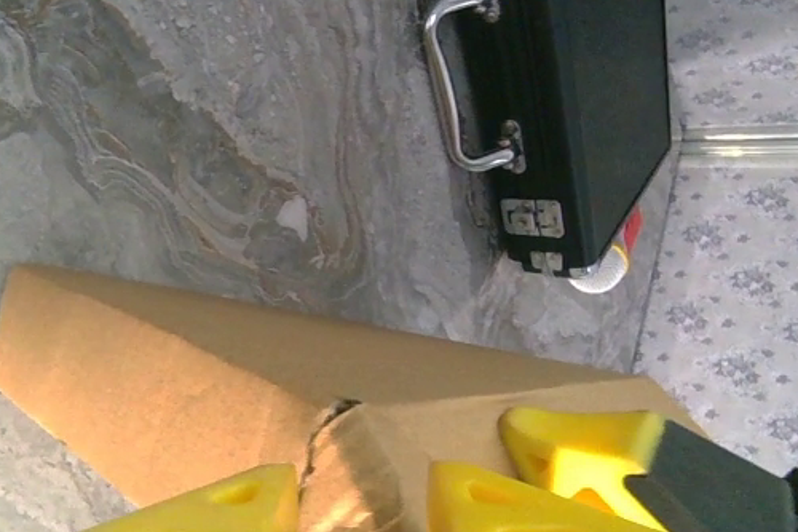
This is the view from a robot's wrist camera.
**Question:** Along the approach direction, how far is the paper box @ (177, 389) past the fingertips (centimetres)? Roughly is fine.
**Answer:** Roughly 4 cm ahead of the tips.

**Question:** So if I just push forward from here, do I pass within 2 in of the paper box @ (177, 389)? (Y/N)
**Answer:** Y

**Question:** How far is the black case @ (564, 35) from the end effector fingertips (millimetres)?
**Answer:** Estimated at 324 mm.

